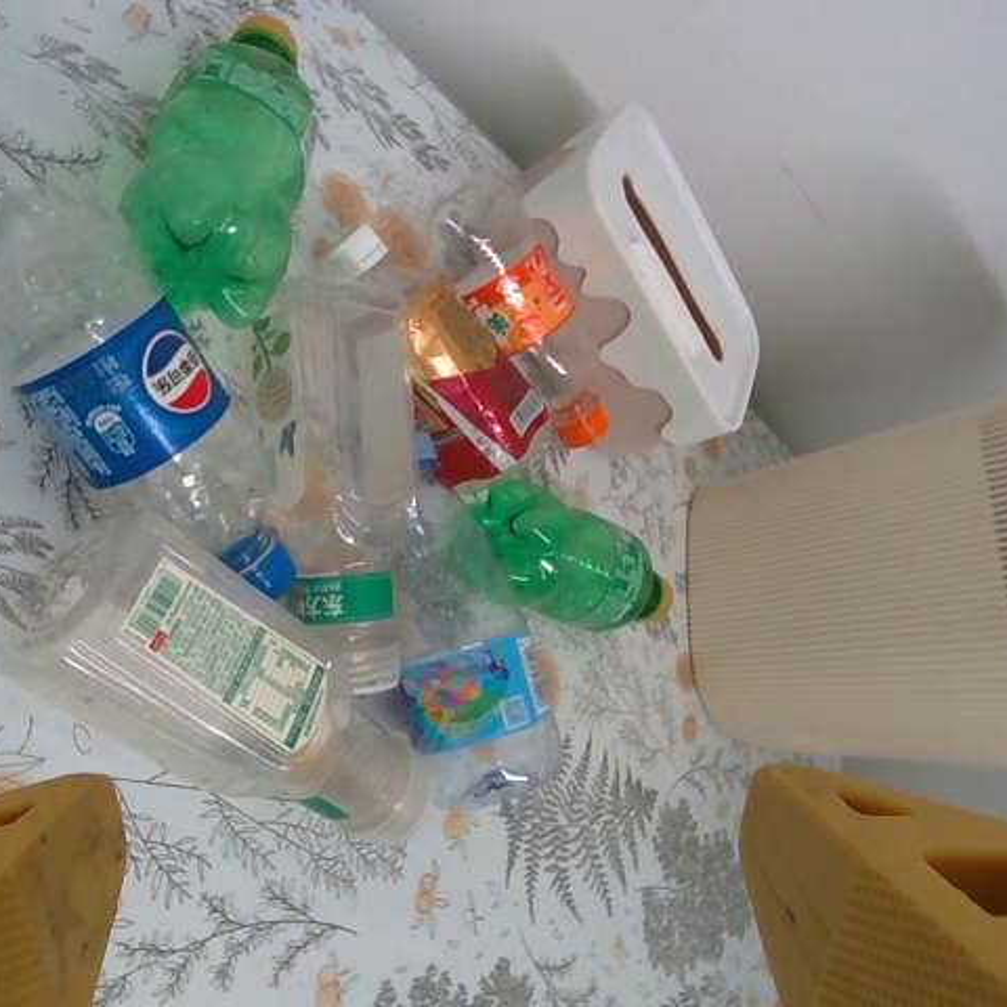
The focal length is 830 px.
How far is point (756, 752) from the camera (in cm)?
63.8
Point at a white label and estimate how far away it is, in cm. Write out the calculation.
Location: (263, 676)
Opposite edges: (207, 691), (254, 619)
Apparent size = √((254 − 207)² + (691 − 619)²) = 86 px
Physical size ≈ 2.7 cm
Distance = focal length × physical size / apparent size = 830 × 2.7 / 86 = 26.1 cm
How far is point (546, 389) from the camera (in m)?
0.457
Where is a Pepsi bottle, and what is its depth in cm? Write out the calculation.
Location: (49, 284)
Opposite edges: (61, 445), (202, 358)
Apparent size = √((202 − 61)² + (445 − 358)²) = 166 px
Physical size ≈ 5.2 cm
Distance = focal length × physical size / apparent size = 830 × 5.2 / 166 = 26.0 cm
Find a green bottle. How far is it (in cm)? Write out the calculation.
Location: (575, 567)
Opposite edges: (538, 611), (588, 512)
Apparent size = √((588 − 538)² + (611 − 512)²) = 111 px
Physical size ≈ 5.7 cm
Distance = focal length × physical size / apparent size = 830 × 5.7 / 111 = 42.6 cm
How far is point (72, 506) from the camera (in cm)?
29.0
